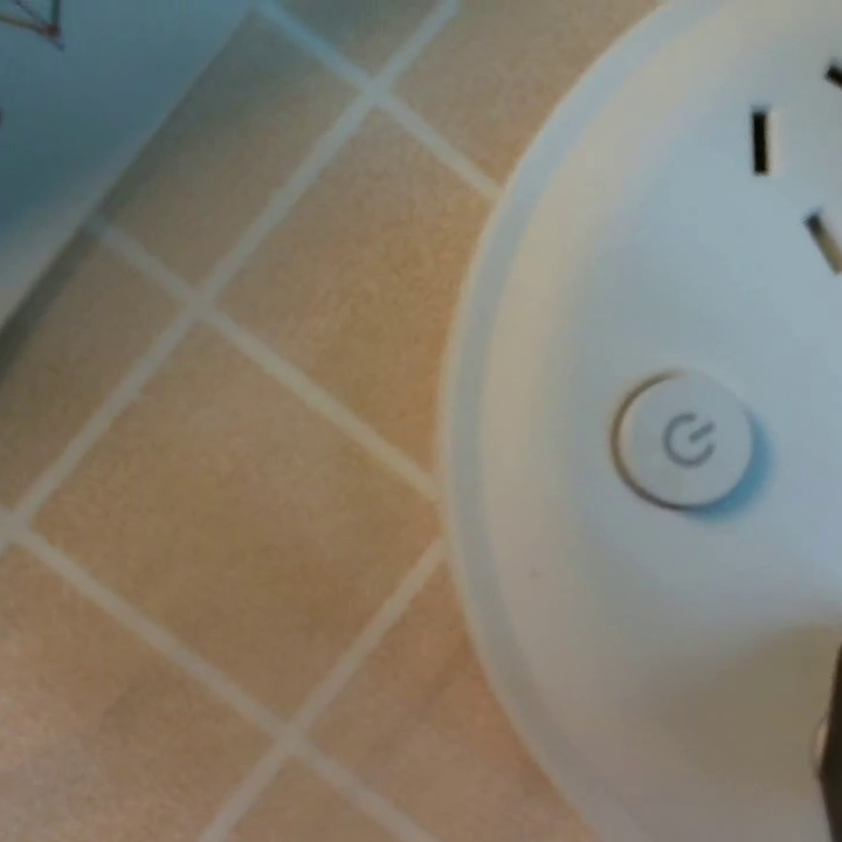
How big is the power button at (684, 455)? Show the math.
True size ≈ 1.5 cm
Opposite edges: (684, 372), (684, 509)
Size in pixels = 509 - 372 = 137 px
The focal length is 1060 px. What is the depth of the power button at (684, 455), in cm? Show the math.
Distance = focal length * true size / size in pixels = 1060 * 1.5 / 137 = 11.6 cm
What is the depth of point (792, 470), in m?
0.116
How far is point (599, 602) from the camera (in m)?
0.114
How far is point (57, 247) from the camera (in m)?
0.136
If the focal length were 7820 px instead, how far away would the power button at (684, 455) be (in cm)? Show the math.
Distance = focal length * true size / size in pixels = 7820 * 1.5 / 137 = 85.6 cm
